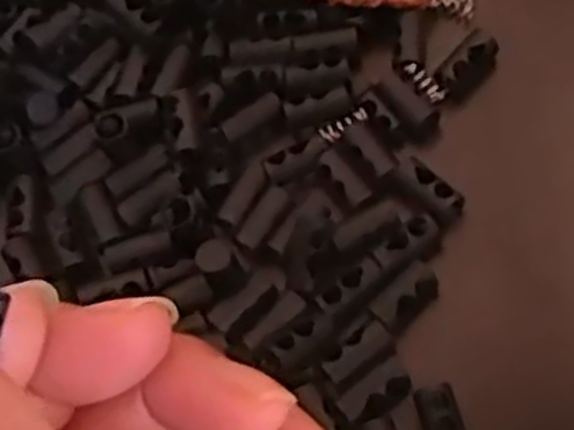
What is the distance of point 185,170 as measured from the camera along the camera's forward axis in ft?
0.81

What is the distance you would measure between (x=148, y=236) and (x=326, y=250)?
4.7 cm

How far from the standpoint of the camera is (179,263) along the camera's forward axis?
23.7 centimetres

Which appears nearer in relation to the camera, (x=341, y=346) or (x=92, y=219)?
(x=341, y=346)

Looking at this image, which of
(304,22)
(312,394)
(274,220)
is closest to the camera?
(312,394)

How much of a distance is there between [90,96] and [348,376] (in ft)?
0.37

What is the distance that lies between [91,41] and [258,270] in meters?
0.09

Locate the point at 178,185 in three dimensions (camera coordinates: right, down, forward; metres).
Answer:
(-0.029, -0.008, 0.246)

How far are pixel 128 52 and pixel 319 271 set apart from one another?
91 mm

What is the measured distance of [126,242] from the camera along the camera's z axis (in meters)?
0.24

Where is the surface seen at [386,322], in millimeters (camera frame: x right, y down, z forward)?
(24, 26, 221)

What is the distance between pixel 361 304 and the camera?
224mm

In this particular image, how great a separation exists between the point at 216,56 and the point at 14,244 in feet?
0.25

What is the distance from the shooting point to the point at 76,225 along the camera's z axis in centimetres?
24.5

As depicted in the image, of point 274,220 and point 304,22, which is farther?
point 304,22

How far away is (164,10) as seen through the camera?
260 mm

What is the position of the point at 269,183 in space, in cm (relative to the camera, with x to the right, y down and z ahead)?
(-0.5, -0.8, 24.0)

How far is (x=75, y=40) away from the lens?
266 mm

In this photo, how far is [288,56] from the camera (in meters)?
0.26

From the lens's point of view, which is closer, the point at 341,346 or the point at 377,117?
the point at 341,346

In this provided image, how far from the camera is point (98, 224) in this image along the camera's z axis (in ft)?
0.80

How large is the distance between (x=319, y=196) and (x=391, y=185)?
0.02 meters

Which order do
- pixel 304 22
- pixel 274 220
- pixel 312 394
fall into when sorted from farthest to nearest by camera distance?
pixel 304 22 → pixel 274 220 → pixel 312 394
